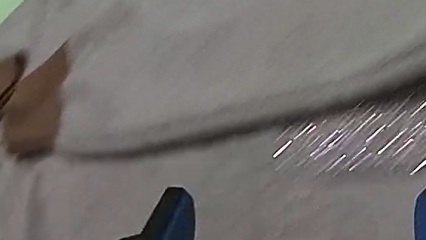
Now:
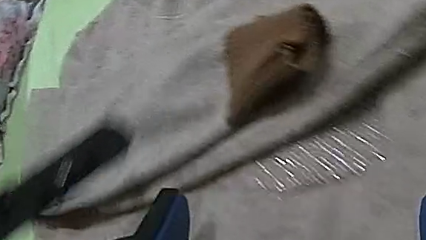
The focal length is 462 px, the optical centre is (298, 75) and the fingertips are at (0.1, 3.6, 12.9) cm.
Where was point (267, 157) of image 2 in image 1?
[299, 125]
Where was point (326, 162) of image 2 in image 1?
[381, 145]
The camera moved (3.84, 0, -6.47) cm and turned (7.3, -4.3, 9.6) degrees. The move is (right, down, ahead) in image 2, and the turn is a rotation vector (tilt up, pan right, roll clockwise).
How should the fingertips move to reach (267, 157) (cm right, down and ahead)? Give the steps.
Match in image 1: (299, 125)
Lens distortion: small
With the camera's turn undone = (299, 125) rotated by (-7.3, 4.3, -9.6) degrees = (348, 182)
Parallax in x = 348 - 267 = 81 px
Pixels from centre = 348 - 298 = 50 px
Depth = (focal length * move right - pixels from centre * move ahead) / parallax = (462 * 3.84 - 50 * (-6.47)) / 81 = (1774.08 - (-323.5)) / 81 = 2097.58 / 81 = 25.9 cm
Right of the camera = (x - centre x) * depth / focal length = (267 - 298) * 25.9 / 462 = -1.7 cm
Down from the camera = (y - centre y) * depth / focal length = (157 - 75) * 25.9 / 462 = 4.6 cm
Offset = (right, down, depth) - fingertips = (-1.7, 4.6, 25.9) - (0.1, 3.6, 12.9) = (-1.8, 1.0, 13.0) cm
Between the fingers? no
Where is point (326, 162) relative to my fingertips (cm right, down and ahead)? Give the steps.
Match in image 1: (381, 145)
Lens distortion: small
With the camera's turn undone = (381, 145) rotated by (-7.3, 4.3, -9.6) degrees = (436, 190)
Parallax in x = 436 - 326 = 110 px
Pixels from centre = 436 - 298 = 138 px
Depth = (focal length * move right - pixels from centre * move ahead) / parallax = (462 * 3.84 - 138 * (-6.47)) / 110 = (1774.08 - (-892.86)) / 110 = 2666.94 / 110 = 24.2 cm
Right of the camera = (x - centre x) * depth / focal length = (326 - 298) * 24.2 / 462 = 1.5 cm
Down from the camera = (y - centre y) * depth / focal length = (162 - 75) * 24.2 / 462 = 4.6 cm
Offset = (right, down, depth) - fingertips = (1.5, 4.6, 24.2) - (0.1, 3.6, 12.9) = (1.4, 1.0, 11.3) cm
Between the fingers? no
